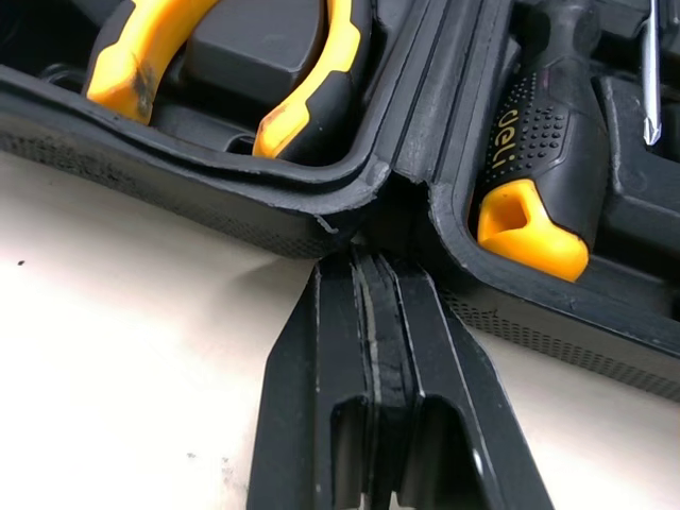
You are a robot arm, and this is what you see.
Straight-line distance, the surface at column 65, row 267 to the surface at column 33, row 106? Measure in mm. No need to be exact. Digits only. 39
Quick one: depth of the surface at column 581, row 182? Measure in mm. No need to be exact. Digits only. 85
What's the camera depth reading for the surface at column 379, row 16? Measure in mm. No need to be exact. Digits only. 102
If you measured from the camera, would the surface at column 275, row 29 or the surface at column 525, row 266 be closer? surface at column 525, row 266
